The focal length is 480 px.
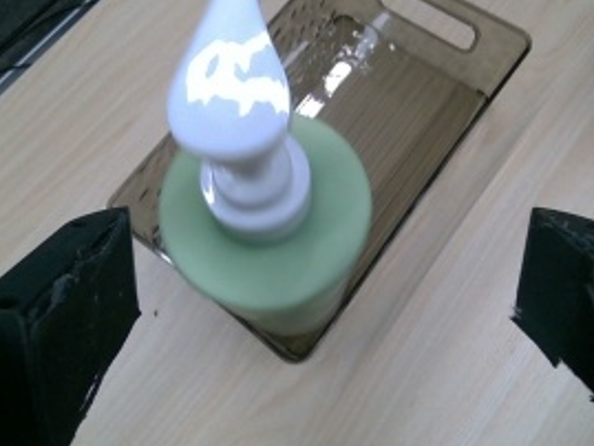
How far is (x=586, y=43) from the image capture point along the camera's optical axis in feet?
1.300

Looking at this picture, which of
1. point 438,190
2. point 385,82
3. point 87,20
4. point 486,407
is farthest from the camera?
point 87,20

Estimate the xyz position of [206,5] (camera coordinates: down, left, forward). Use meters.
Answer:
(-0.197, 0.082, 0.424)

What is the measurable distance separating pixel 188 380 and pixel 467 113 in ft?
0.962

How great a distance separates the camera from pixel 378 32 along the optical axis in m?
0.402

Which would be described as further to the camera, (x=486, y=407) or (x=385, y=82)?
(x=385, y=82)

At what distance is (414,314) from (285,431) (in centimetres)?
11.9

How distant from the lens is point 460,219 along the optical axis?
1.181 feet

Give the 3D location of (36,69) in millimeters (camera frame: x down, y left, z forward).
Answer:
(-137, 233, 417)

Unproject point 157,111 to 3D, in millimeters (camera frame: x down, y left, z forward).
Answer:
(-94, 117, 399)

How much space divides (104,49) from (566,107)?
0.392m

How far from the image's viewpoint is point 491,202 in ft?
1.189

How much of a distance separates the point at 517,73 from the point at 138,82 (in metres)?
0.318

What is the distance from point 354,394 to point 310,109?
0.219 m

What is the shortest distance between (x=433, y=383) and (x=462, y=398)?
0.068ft

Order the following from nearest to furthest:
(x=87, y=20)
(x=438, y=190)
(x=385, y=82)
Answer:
(x=438, y=190), (x=385, y=82), (x=87, y=20)

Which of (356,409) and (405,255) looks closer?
(356,409)

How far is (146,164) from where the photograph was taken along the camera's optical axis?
303 millimetres

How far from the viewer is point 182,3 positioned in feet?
1.399

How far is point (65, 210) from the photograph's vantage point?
380mm

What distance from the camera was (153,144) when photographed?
1.281 feet

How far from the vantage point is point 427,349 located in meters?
0.338

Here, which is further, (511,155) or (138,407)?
(511,155)
